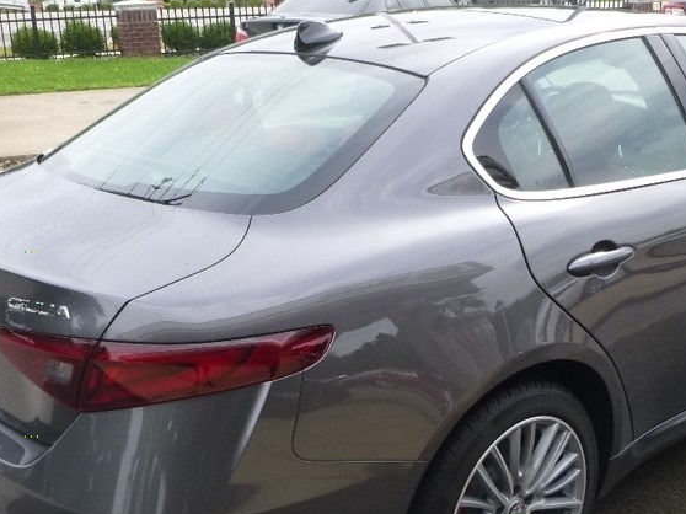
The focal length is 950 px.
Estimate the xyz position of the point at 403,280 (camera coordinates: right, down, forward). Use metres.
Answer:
(0.14, 0.05, 2.15)

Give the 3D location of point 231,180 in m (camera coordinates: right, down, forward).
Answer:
(-0.28, -0.20, 2.46)

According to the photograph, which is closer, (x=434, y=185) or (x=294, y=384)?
(x=294, y=384)

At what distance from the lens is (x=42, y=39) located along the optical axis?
20.1 meters

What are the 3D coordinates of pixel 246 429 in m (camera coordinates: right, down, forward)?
(-0.19, 0.35, 1.93)

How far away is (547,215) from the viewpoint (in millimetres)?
2496

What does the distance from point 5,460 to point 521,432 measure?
124 cm

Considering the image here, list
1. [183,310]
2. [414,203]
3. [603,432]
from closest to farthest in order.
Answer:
1. [183,310]
2. [414,203]
3. [603,432]

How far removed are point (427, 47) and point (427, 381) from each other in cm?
117

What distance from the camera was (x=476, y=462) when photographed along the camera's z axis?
2.29 m

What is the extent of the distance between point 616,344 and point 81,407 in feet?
4.69

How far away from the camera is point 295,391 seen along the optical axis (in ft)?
6.44

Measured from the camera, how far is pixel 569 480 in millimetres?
2605

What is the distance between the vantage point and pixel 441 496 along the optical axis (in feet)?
7.33

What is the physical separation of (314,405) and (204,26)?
62.8 feet

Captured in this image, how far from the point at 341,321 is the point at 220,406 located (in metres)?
0.31

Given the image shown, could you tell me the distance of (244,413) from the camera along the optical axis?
1.93 m

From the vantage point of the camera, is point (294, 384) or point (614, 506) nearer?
point (294, 384)

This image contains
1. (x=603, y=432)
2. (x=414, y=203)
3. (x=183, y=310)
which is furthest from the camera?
(x=603, y=432)

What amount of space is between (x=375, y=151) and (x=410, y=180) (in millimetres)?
117

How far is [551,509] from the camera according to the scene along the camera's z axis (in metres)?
2.59

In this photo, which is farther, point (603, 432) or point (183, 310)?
point (603, 432)

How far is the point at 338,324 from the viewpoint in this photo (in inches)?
80.0
